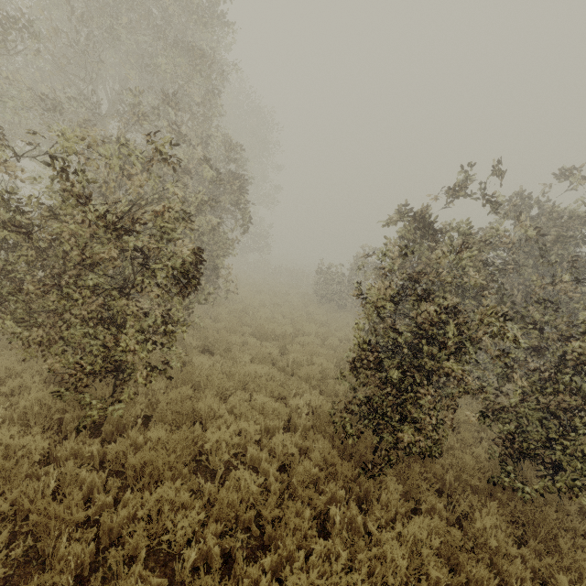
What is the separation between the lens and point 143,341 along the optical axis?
4.60 metres

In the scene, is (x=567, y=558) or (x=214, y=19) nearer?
(x=567, y=558)

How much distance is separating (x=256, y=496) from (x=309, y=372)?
3898mm

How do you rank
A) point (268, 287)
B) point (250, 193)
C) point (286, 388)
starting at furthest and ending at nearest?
1. point (250, 193)
2. point (268, 287)
3. point (286, 388)

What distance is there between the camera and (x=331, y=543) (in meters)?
3.51

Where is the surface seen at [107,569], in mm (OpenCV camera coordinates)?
(-1921, 2860, 3035)

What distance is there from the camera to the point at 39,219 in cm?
367

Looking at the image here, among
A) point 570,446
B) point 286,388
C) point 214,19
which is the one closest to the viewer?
point 570,446

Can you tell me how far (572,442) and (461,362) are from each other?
1951 millimetres

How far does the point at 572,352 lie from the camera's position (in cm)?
426

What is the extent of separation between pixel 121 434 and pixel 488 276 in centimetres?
901

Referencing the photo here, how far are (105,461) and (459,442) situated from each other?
22.2ft

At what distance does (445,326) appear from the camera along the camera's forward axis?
168 inches

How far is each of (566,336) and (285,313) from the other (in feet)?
33.6

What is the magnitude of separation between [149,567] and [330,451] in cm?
293

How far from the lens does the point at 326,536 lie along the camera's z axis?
393 centimetres

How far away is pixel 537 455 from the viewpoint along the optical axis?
457cm

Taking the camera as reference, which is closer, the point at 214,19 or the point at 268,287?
the point at 214,19

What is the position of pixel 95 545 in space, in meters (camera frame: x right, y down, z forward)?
(-2.17, 2.77, 3.22)

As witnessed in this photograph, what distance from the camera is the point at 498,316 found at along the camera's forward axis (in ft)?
12.9

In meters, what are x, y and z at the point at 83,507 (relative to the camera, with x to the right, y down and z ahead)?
(-2.37, 2.43, 3.31)

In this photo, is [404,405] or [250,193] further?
[250,193]

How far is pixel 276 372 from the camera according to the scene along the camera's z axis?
758 cm
